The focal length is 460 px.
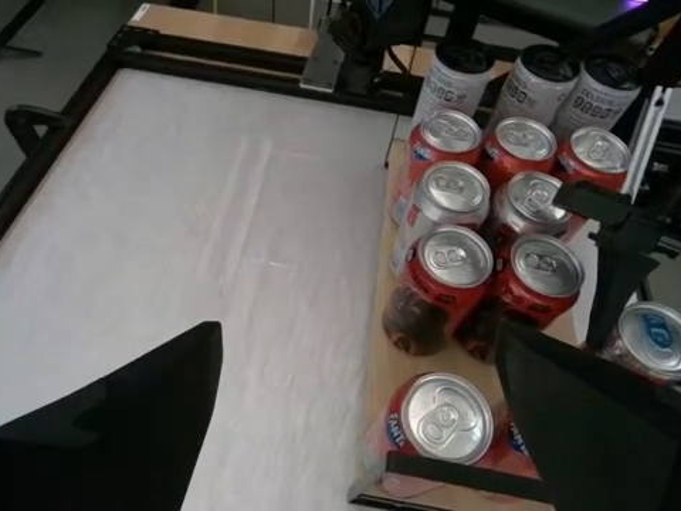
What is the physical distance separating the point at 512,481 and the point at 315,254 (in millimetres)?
333

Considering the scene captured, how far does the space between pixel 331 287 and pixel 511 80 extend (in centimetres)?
27.2

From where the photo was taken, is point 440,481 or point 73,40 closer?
point 440,481

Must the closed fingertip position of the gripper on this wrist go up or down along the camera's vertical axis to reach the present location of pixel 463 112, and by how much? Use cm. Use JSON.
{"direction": "up", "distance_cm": 15.5}

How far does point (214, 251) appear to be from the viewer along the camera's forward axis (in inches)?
20.40

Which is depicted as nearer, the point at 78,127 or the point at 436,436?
the point at 436,436

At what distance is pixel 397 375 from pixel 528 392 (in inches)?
13.06

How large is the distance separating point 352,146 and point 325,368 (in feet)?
1.037

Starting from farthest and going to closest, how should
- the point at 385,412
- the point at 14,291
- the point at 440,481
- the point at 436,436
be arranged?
the point at 14,291 → the point at 385,412 → the point at 436,436 → the point at 440,481

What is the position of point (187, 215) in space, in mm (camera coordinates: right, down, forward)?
(-184, -49, 543)

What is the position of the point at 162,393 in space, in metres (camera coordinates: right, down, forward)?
(-0.029, 0.022, 0.073)

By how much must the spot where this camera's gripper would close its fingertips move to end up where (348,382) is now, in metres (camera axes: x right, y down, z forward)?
(0.003, 0.105, 0.344)

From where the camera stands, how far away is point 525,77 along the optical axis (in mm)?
428

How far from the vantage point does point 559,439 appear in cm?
8.5

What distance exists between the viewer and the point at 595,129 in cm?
43.5

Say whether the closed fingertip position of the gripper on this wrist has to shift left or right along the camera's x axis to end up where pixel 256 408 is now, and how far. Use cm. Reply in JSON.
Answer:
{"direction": "left", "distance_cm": 8.4}

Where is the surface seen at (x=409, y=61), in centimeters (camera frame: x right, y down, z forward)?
(10.5, -30.1, 72.2)

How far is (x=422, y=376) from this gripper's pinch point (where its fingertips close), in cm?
19.4

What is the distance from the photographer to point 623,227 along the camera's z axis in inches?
11.82

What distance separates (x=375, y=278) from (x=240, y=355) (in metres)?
0.171

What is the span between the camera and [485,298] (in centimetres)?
36.5

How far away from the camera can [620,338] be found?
314 mm

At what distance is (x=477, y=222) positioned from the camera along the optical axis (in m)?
0.376

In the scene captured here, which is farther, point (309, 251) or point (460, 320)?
point (309, 251)

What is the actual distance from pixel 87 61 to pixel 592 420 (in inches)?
95.84

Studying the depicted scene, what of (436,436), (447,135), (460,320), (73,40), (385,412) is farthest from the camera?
(73,40)

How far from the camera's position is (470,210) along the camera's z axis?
36.9 cm
